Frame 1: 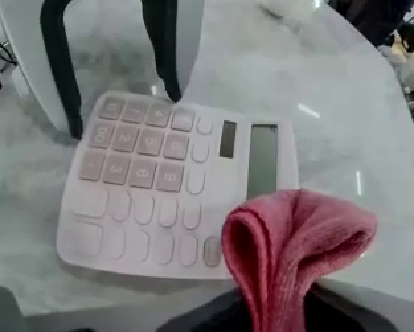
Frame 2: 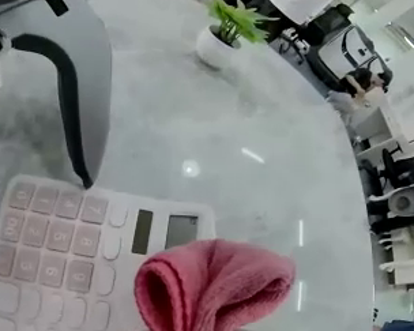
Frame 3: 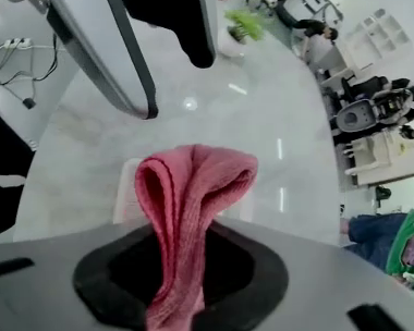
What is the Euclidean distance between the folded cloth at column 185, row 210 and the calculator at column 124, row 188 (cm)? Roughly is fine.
11
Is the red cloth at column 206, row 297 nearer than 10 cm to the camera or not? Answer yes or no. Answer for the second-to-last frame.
yes
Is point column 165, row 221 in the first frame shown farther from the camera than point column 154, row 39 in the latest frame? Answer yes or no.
no
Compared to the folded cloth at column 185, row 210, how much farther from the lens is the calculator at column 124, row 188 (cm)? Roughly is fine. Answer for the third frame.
8
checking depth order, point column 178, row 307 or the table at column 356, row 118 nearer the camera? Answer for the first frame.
point column 178, row 307
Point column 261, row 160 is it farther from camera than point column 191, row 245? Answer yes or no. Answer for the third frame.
yes
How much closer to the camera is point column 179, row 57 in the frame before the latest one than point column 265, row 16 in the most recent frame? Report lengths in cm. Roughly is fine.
181
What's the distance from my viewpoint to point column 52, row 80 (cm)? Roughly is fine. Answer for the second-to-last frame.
17
